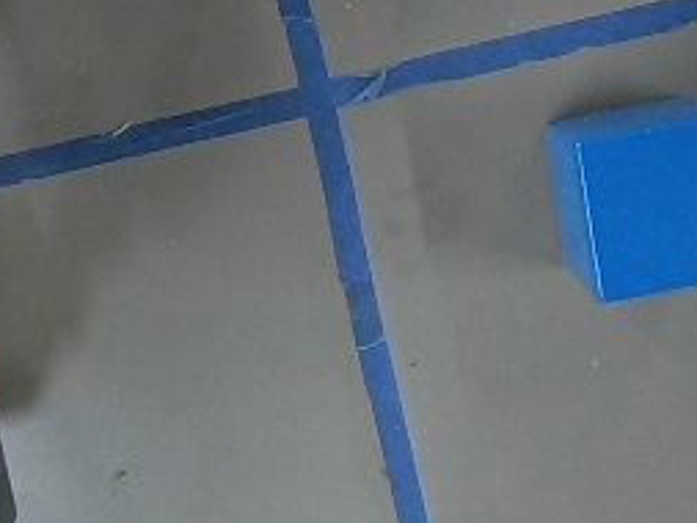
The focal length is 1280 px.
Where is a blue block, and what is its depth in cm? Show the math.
Position in the image: (654, 191)
Opposite edges: (642, 109), (667, 289)
Size in the image = sqrt((667 - 642)**2 + (289 - 109)**2) = 182 px
Physical size ~ 5.4 cm
Distance = focal length * physical size / size in the image = 1280 * 5.4 / 182 = 38.0 cm
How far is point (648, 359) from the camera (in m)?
0.431
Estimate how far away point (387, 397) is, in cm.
43.3
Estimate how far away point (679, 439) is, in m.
0.436
